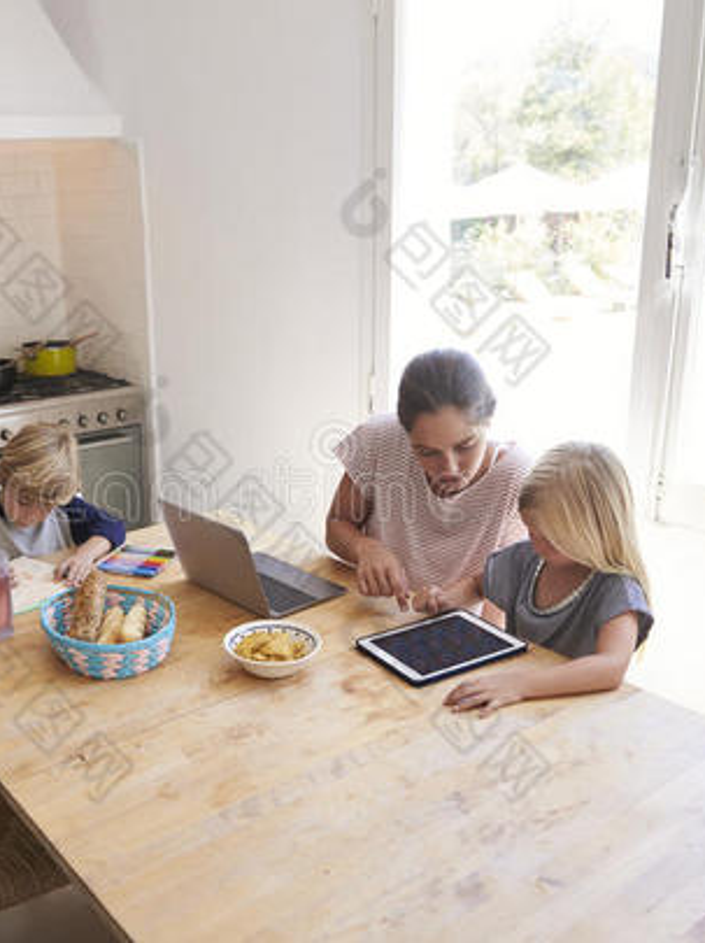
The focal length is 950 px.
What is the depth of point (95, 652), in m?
1.57
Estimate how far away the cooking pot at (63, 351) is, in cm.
368.8
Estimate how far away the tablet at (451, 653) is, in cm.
160.2
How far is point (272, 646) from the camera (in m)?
1.57
